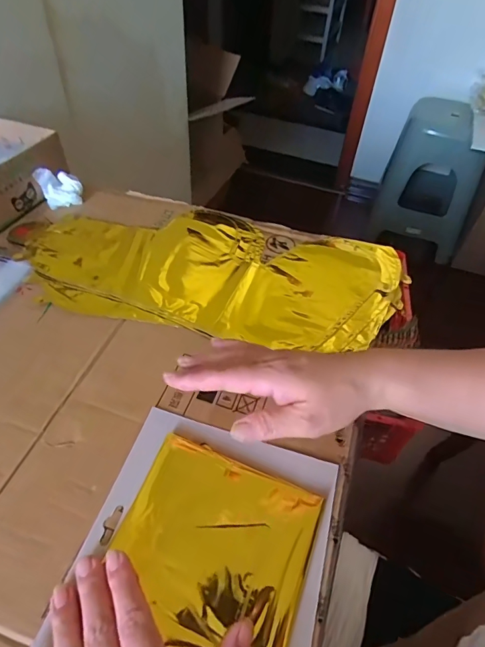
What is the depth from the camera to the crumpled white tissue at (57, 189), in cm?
55.7
